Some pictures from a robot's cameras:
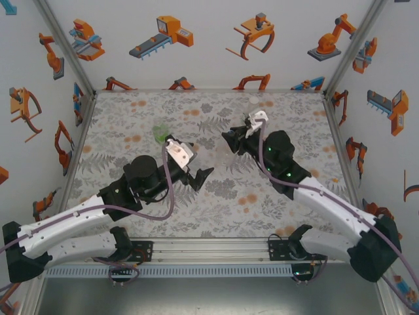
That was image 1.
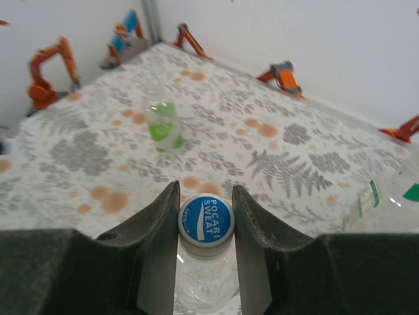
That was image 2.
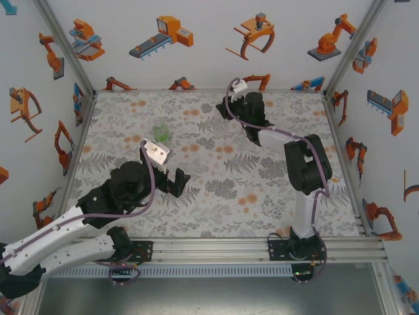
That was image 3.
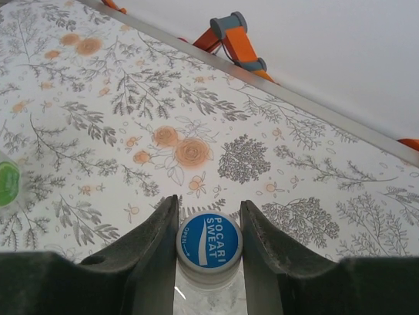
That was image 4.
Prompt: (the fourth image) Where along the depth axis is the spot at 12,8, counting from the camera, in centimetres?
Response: 55.0 cm

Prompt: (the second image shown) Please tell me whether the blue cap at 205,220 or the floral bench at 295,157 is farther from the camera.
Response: The floral bench

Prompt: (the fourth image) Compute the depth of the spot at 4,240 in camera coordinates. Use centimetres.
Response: 31.0 cm

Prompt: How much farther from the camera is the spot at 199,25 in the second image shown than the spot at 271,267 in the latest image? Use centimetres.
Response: 65.9 cm

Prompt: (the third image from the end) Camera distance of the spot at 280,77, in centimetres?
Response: 66.0 cm

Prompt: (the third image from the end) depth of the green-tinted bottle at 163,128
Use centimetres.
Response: 45.6 cm

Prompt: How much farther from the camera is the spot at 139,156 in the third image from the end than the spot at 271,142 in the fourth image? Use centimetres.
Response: 18.2 cm

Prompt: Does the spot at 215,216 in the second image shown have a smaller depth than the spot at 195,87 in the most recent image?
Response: Yes

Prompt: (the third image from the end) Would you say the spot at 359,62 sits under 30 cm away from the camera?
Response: No

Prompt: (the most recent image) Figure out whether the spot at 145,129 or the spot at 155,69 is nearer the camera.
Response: The spot at 145,129

